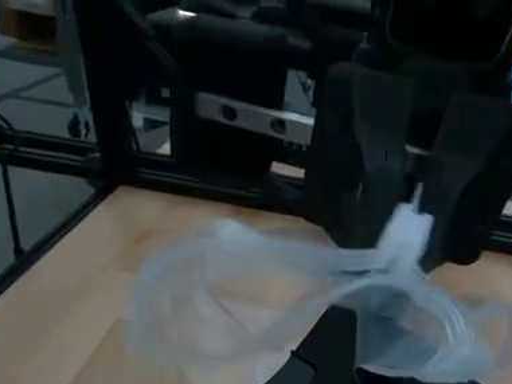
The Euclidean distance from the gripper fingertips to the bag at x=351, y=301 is 0.9 centimetres.
